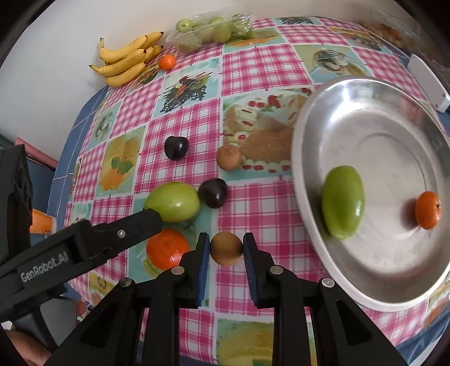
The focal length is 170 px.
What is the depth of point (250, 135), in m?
0.176
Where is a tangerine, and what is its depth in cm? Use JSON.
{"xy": [166, 248], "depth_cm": 13.7}
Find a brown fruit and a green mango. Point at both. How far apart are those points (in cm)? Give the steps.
Brown fruit: at (225, 249), depth ≈ 11.6 cm
Green mango: at (342, 191), depth ≈ 10.3 cm
Gap in the image plane ≈ 9.4 cm
Depth gap = 11.6 - 10.3 = 1.3 cm
Straight-line distance = √(gap in the image plane² + depth gap²) = √(9.4² + 1.3²) = 9.5 cm
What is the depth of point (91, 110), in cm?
42.0
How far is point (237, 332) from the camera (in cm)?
12.1
